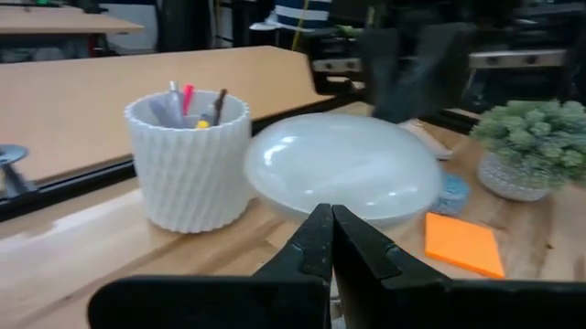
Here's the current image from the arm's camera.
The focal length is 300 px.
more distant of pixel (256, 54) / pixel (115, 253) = pixel (256, 54)
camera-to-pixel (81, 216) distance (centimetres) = 32.1
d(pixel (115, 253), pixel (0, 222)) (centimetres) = 13.5
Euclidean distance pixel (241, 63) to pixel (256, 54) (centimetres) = 20.8
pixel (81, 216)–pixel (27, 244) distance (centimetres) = 5.0
